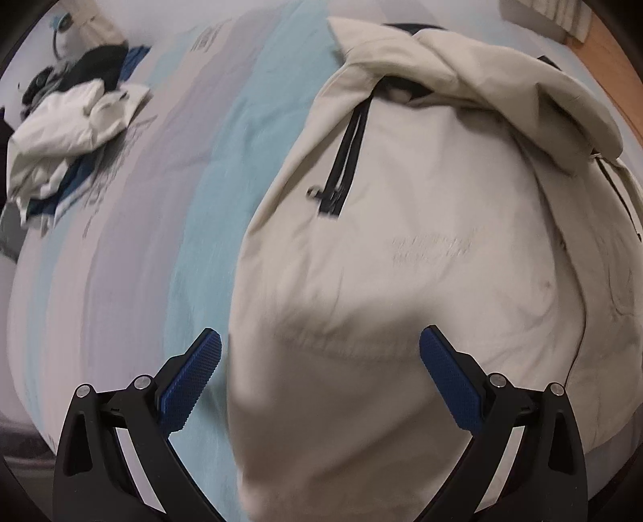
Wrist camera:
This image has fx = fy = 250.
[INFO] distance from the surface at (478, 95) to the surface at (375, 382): 24.4 cm
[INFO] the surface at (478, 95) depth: 14.8 cm
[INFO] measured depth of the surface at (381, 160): 16.2 cm
